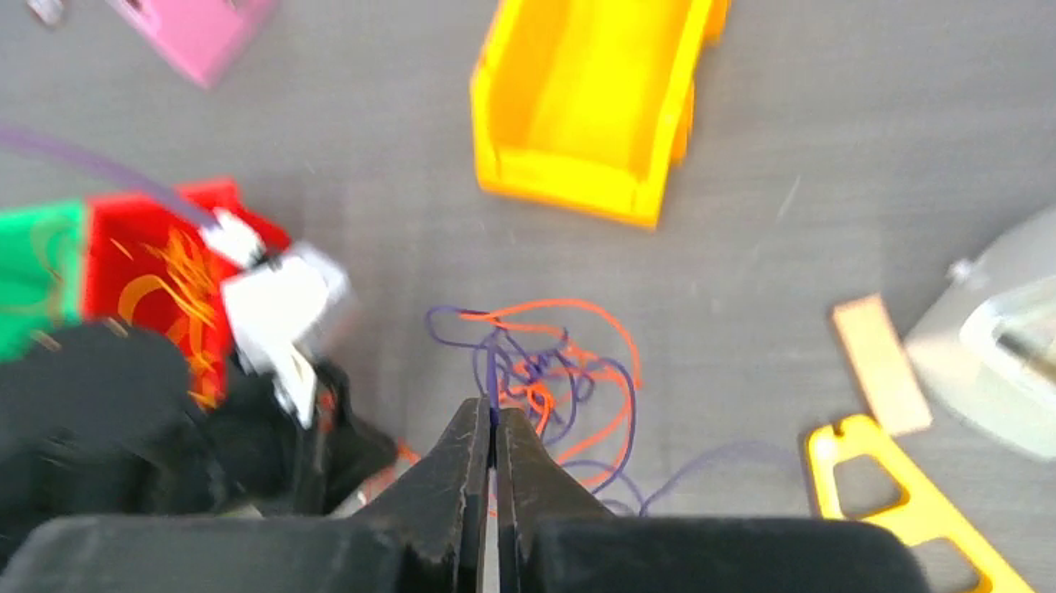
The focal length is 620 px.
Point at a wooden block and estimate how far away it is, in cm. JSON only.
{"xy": [884, 372], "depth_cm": 34.1}
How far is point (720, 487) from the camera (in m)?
0.366
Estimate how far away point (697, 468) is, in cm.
37.1
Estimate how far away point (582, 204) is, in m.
0.387
